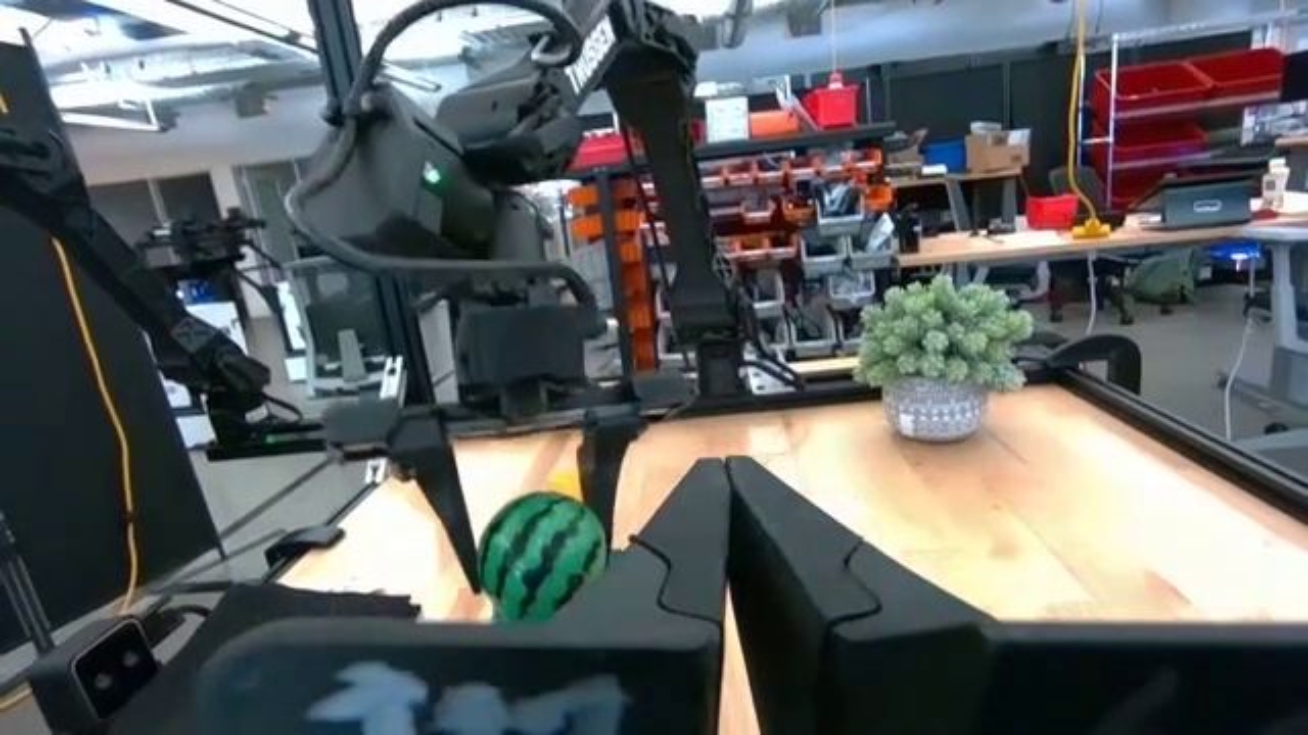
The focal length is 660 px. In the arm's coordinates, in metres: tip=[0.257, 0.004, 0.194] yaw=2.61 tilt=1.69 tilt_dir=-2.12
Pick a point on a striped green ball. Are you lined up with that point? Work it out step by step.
Striped green ball: at (542, 550)
Spot straight below the gripper: below the image
Gap right in the image ≈ -0.073 m
Gap up in the image ≈ 0.164 m
Image right, in the arm's axes = (cos(yaw), sin(yaw)) = (cos(2.61), sin(2.61)) = (-0.862, 0.507)
Image up, in the arm's axes = (-sin(yaw), cos(yaw)) = (-0.507, -0.862)
Move = gap right × image right + gap up × image up = -0.073 × (-0.862, 0.507) + 0.164 × (-0.507, -0.862) = (-0.020, -0.178) m
Goal = tip + move = (0.257, 0.004) + (-0.020, -0.178) = (0.237, -0.174) m
Length of the move = √((-0.020)² + (-0.178)²) = 0.179 m
Lined up (within 0.02 m)? 0.179 ≥ 0.02, so no
